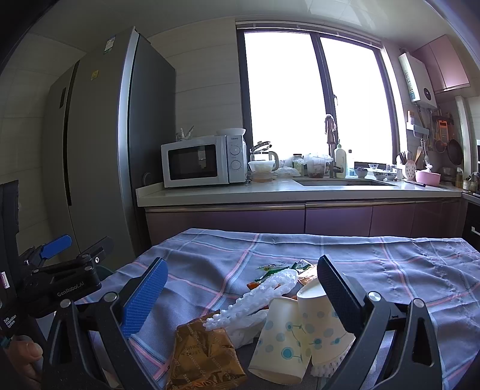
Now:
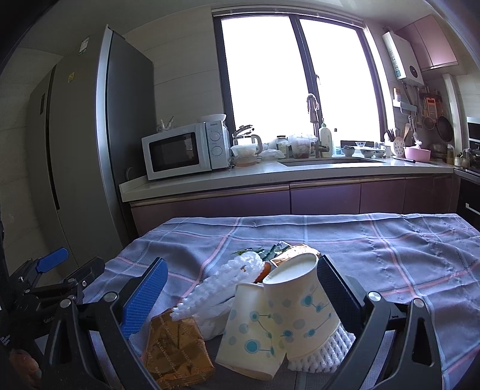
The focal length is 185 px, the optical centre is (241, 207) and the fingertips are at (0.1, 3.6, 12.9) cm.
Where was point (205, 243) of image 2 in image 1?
[226, 256]
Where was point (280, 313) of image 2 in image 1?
[312, 324]
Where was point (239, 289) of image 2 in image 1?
[274, 302]
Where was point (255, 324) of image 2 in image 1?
[289, 334]
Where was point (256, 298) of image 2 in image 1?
[291, 310]
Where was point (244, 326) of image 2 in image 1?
[281, 335]
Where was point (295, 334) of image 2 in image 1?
[324, 342]
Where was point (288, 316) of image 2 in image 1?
[319, 326]
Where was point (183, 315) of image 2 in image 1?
[219, 325]
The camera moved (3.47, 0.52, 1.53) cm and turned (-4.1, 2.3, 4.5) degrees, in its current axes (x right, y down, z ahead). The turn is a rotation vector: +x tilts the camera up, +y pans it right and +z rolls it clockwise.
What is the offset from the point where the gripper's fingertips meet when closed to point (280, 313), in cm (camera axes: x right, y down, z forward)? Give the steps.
Match in image 1: (312, 324)
Lens distortion: too large to triangulate
Estimated depth ≈ 12.5 cm
Right of the camera ≈ 3.0 cm
Down from the camera ≈ 8.3 cm
Offset = (right, down, depth) - fingertips = (3.0, 8.3, 12.5) - (0.1, 3.6, 12.9) = (2.9, 4.7, -0.4) cm
Between the fingers? no
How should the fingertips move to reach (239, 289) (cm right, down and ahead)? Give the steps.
Match in image 1: (274, 302)
Lens distortion: too large to triangulate
Estimated depth ≈ 15.5 cm
Right of the camera ≈ -0.2 cm
Down from the camera ≈ 7.4 cm
Offset = (right, down, depth) - fingertips = (-0.2, 7.4, 15.5) - (0.1, 3.6, 12.9) = (-0.3, 3.8, 2.6) cm
Between the fingers? no
